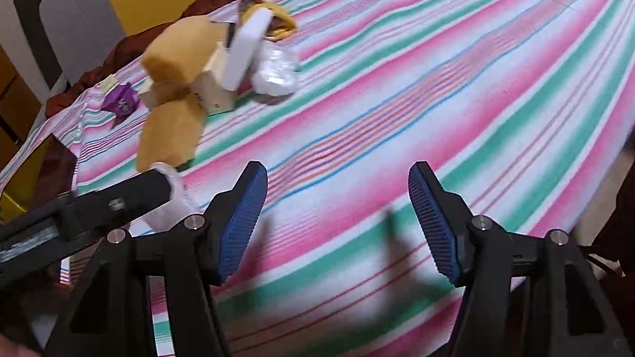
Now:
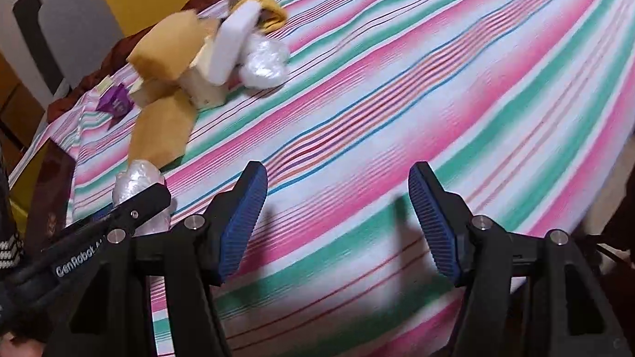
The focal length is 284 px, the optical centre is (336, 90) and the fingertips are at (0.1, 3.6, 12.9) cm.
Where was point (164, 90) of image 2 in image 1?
[175, 92]
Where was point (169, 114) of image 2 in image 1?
[181, 117]
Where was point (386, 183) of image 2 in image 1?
[394, 191]
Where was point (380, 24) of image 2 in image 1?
[389, 38]
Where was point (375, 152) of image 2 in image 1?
[385, 162]
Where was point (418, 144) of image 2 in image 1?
[425, 154]
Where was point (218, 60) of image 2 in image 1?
[233, 66]
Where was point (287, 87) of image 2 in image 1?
[299, 95]
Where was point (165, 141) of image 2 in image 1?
[177, 144]
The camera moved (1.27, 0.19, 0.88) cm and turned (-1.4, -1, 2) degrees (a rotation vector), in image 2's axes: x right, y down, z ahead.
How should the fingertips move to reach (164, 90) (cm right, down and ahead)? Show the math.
In image 1: (175, 92)
Lens distortion: too large to triangulate
Estimated depth ≈ 23.2 cm
Right of the camera ≈ -16.2 cm
Down from the camera ≈ 0.0 cm
From the fingertips = (right, down, depth) - fingertips = (-16.2, 0.0, 23.2) - (0.1, 3.6, 12.9) = (-16.3, -3.6, 10.3) cm
If I closed now, would that point be between the fingertips? no
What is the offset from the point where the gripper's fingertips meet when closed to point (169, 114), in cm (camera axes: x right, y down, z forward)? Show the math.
In image 1: (181, 117)
Lens distortion: too large to triangulate
Estimated depth ≈ 21.3 cm
Right of the camera ≈ -14.4 cm
Down from the camera ≈ 2.1 cm
From the fingertips = (right, down, depth) - fingertips = (-14.4, 2.1, 21.3) - (0.1, 3.6, 12.9) = (-14.5, -1.5, 8.4) cm
If I closed now, would that point be between the fingertips? no
